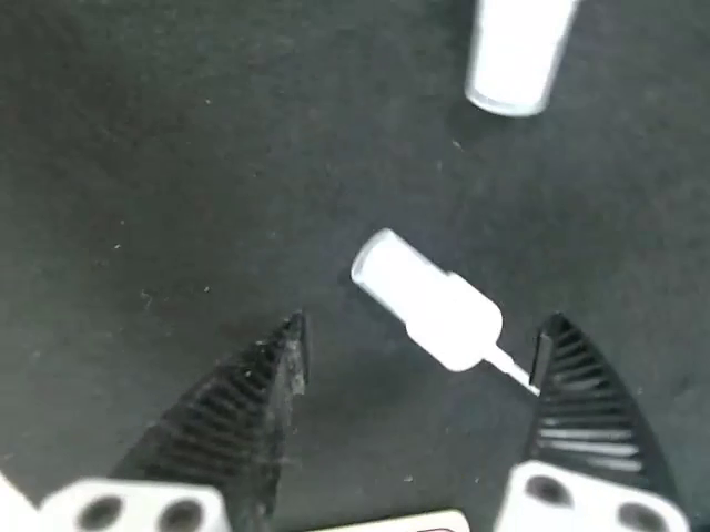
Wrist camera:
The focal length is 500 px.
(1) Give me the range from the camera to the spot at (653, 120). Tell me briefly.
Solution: The spot at (653, 120) sits about 136 mm away.
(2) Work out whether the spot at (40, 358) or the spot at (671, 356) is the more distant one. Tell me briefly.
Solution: Looks like the spot at (671, 356).
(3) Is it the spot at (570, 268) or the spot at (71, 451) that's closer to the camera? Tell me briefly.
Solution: The closer one is the spot at (570, 268).
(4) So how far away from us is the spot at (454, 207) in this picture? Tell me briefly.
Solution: It's roughly 146 mm from the lens.
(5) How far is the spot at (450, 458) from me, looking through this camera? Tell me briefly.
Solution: The depth is 213 mm.
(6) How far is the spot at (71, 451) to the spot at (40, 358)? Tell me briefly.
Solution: 49 mm or so.
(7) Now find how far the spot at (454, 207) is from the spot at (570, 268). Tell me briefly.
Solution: Roughly 48 mm in a straight line.
